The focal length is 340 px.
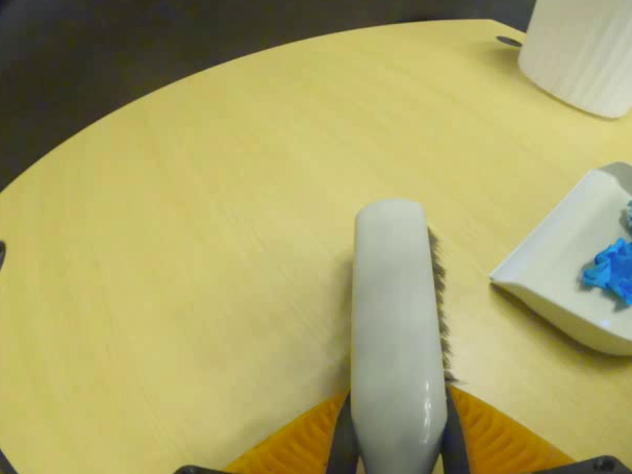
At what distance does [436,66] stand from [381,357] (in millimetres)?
486

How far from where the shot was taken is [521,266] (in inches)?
8.84

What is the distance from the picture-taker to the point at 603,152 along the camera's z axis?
0.296 metres

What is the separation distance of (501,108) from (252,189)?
12.86 inches

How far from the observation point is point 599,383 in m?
0.160

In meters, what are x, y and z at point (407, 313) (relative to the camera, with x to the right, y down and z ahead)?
(0.038, 0.037, 0.132)

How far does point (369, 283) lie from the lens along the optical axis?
0.147 metres

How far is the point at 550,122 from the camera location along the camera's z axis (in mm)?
332

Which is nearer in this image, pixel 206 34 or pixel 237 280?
pixel 237 280

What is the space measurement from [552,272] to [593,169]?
16.0cm

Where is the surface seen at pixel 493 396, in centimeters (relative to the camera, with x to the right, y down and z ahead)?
(11.5, 12.6, 17.8)

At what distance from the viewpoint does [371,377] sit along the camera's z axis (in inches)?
4.74

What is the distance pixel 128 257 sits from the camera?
0.911 feet

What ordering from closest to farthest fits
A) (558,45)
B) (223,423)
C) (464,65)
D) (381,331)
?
1. (381,331)
2. (223,423)
3. (558,45)
4. (464,65)

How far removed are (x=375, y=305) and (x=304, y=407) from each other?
0.114m

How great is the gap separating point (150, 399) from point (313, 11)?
632mm

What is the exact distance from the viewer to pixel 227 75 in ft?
1.452

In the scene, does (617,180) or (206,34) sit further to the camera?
(206,34)

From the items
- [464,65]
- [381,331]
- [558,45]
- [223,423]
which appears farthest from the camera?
[464,65]

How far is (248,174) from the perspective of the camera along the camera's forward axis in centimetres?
31.2

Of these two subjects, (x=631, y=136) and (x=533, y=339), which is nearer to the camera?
(x=533, y=339)

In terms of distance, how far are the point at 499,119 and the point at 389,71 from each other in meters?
0.177

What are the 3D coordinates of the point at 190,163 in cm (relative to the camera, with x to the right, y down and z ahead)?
(-14.0, -8.9, 33.3)
